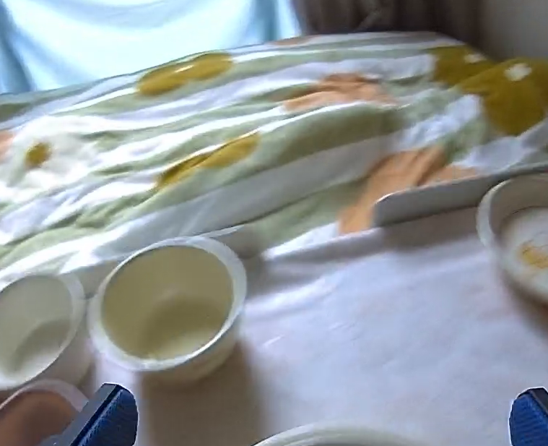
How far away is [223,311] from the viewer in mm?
345

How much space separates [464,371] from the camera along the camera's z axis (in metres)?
0.295

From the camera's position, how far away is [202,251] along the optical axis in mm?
341

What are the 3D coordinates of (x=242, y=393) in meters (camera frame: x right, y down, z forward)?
(-0.024, 0.122, 0.306)

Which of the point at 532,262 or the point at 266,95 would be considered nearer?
the point at 532,262

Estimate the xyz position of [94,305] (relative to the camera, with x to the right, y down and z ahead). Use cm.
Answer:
(-13.4, 5.8, 30.9)

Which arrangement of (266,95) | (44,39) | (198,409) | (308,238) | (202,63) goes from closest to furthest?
1. (198,409)
2. (308,238)
3. (266,95)
4. (202,63)
5. (44,39)

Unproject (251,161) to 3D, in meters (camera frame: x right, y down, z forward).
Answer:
(-0.036, -0.098, 0.705)

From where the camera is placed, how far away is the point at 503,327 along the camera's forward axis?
318 mm

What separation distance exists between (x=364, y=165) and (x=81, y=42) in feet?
3.615

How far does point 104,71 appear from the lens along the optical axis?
54.34 inches

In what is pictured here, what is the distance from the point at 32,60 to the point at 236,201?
3.709 ft

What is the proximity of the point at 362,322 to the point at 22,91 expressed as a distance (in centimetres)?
151.0

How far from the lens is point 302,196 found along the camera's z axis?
722mm

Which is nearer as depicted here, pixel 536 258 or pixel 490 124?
pixel 536 258

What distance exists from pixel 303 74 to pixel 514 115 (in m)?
0.489

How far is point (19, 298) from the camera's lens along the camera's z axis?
34.0 centimetres

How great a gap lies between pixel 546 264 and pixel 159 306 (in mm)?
346

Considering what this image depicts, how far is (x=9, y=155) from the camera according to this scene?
91.4cm

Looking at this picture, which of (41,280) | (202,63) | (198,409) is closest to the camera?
(198,409)

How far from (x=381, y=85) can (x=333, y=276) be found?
0.750m

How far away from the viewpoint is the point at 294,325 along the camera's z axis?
0.346m

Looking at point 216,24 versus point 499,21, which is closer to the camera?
point 499,21
